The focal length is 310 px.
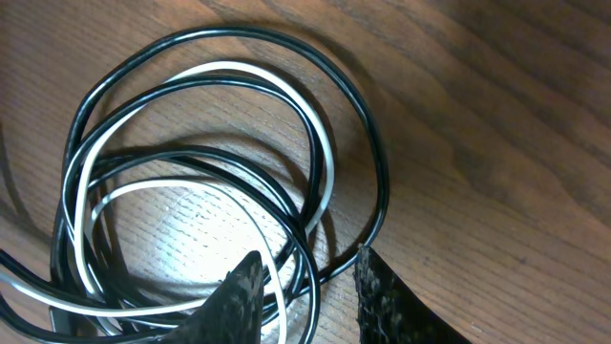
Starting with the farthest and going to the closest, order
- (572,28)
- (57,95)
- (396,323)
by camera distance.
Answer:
1. (57,95)
2. (572,28)
3. (396,323)

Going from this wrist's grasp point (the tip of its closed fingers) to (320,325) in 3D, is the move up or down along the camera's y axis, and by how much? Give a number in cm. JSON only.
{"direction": "down", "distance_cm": 3.6}

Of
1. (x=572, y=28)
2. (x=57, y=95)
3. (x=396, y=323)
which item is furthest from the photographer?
(x=57, y=95)

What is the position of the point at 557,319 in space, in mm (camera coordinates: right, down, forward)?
(108, 63, 130)

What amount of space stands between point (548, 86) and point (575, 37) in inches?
0.74

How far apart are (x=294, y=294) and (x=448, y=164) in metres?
0.085

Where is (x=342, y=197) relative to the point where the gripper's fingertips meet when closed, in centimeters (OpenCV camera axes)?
(1.7, -2.4, 3.7)

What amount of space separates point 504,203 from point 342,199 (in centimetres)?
6.6

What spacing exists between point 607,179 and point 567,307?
0.182 feet

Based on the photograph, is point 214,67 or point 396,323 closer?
point 396,323

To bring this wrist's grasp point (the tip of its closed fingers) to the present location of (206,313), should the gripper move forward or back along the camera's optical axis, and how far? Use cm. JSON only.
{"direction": "back", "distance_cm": 2.9}

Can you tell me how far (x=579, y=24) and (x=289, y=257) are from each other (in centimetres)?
14.4

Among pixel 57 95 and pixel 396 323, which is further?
pixel 57 95

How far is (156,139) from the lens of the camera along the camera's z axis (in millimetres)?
137

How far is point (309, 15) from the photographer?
123mm

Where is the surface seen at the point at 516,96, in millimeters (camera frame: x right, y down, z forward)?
(83, -29, 119)

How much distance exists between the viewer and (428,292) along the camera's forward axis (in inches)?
5.29

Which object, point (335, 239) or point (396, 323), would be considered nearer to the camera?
point (396, 323)

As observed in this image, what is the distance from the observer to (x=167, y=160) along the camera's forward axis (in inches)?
5.30

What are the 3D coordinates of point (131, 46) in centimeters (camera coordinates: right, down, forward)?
(-7.3, -5.3, 13.2)

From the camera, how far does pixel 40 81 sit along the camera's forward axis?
5.44 inches

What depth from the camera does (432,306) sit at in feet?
0.443

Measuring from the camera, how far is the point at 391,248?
0.437 ft

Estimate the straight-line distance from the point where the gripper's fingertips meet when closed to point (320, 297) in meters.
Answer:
0.045

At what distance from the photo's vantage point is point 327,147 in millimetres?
125

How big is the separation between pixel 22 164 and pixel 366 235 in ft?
0.536

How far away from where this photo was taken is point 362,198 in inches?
5.17
